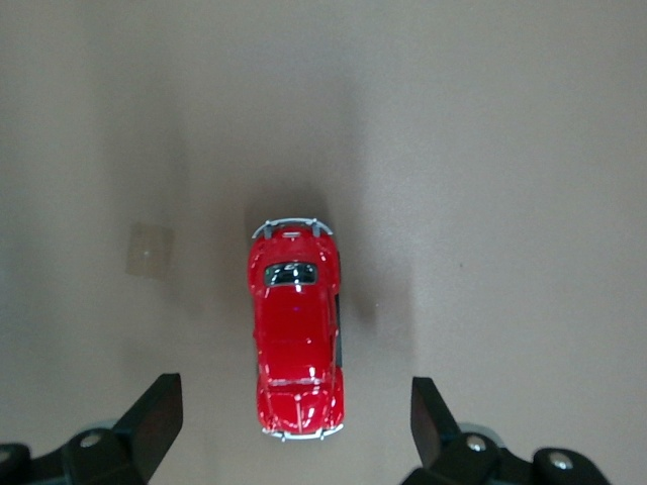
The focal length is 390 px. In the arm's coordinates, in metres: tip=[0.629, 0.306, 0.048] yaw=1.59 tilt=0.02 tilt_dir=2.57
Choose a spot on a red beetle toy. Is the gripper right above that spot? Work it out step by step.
Red beetle toy: at (295, 331)
Where the gripper would land: (301, 372)
Error right in the picture ~ -0.002 m
Error up in the picture ~ 0.019 m
Picture right, in the arm's axes = (cos(yaw), sin(yaw)) = (cos(1.59), sin(1.59)) = (-0.019, 1.000)
Picture up, in the arm's axes = (-sin(yaw), cos(yaw)) = (-1.000, -0.019)
Move = error right * picture right + error up * picture up = -0.002 * (-0.019, 1.000) + 0.019 * (-1.000, -0.019) = (-0.019, -0.002) m
New position = tip + move = (0.629, 0.306) + (-0.019, -0.002) = (0.610, 0.304) m
Length of the move = sqrt((-0.019)**2 + (-0.002)**2) = 0.019 m
Lined up (within 0.02 m)? 0.019 < 0.02, so yes
